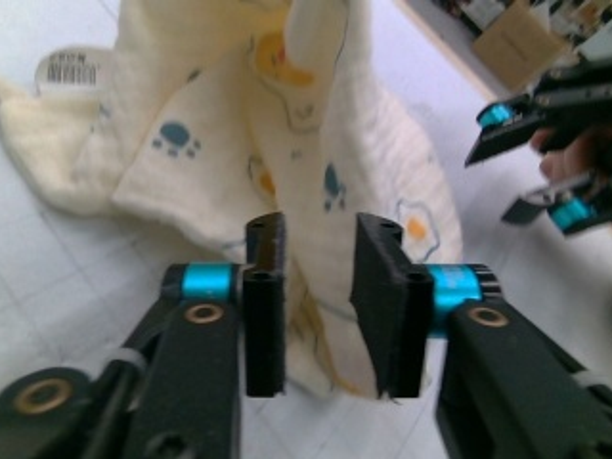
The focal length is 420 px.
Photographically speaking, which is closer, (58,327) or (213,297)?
(213,297)

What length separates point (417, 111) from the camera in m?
0.327

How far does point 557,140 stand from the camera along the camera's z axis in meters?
0.259

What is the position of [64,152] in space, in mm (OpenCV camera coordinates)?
(-85, -27, 141)

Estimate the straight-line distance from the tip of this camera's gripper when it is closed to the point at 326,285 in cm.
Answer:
2.5

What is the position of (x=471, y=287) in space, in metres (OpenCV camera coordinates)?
(0.031, 0.011, 0.081)

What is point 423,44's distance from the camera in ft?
1.365

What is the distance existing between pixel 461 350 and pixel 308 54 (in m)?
0.096

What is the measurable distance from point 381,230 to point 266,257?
3.0 cm

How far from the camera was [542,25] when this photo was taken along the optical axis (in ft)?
8.376

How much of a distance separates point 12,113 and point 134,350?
0.396 ft

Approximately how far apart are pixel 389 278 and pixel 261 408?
0.271ft

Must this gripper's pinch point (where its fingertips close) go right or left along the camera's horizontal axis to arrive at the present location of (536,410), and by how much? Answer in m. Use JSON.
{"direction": "right", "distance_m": 0.026}

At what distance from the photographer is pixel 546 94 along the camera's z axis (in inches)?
9.13

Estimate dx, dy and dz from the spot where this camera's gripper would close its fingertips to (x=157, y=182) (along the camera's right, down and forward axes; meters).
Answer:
(-0.049, -0.022, 0.016)

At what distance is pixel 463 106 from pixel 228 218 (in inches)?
12.35

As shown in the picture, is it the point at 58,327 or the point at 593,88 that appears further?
the point at 593,88

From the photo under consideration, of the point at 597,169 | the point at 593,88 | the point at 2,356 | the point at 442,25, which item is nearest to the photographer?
the point at 2,356

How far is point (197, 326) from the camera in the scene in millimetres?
66

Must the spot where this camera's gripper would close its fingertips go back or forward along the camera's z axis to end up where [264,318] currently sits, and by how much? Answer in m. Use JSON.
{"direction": "back", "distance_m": 0.039}

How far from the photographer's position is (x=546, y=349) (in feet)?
0.211

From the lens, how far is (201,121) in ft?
0.479

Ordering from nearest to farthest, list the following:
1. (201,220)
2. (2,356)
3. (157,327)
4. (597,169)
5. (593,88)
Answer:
1. (157,327)
2. (2,356)
3. (201,220)
4. (593,88)
5. (597,169)

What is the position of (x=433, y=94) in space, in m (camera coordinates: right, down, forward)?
(0.108, -0.116, 0.363)

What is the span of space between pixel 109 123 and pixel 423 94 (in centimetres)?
28.4

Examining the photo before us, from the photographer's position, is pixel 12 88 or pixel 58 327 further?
pixel 12 88

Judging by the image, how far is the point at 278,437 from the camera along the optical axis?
13.6 cm
